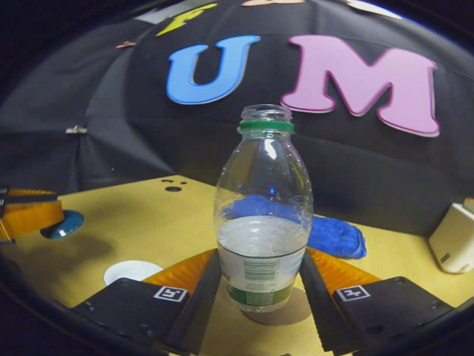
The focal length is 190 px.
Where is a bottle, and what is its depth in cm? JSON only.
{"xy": [263, 193], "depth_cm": 10.0}
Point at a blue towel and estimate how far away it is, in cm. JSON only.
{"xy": [337, 239], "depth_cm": 34.7}
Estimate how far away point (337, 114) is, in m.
0.41
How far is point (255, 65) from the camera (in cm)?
40.6
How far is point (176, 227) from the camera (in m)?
0.36
